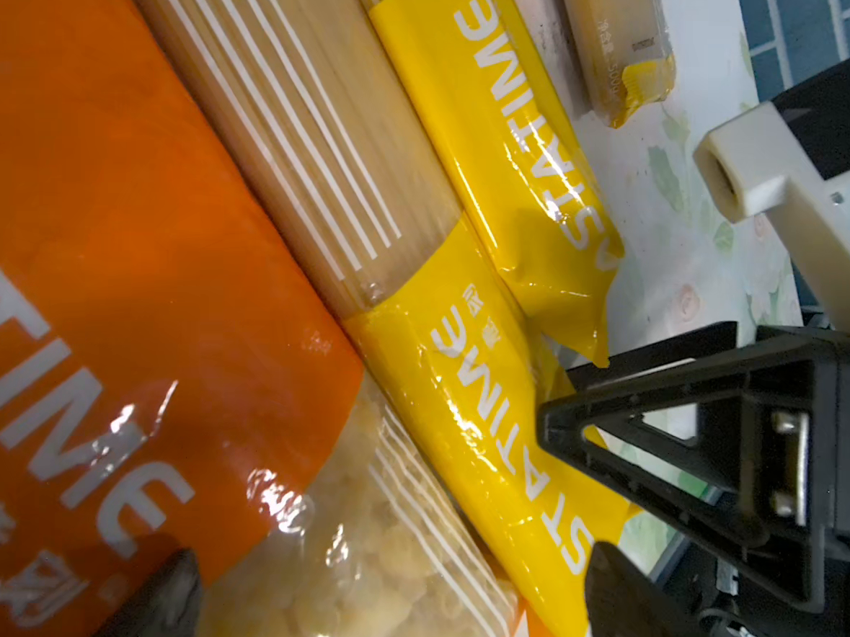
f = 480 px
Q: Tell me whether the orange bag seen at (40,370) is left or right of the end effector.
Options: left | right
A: left
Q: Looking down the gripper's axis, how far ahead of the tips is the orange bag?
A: 0.9 centimeters
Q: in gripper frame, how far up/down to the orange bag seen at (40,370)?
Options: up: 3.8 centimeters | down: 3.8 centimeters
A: up: 3.8 centimeters
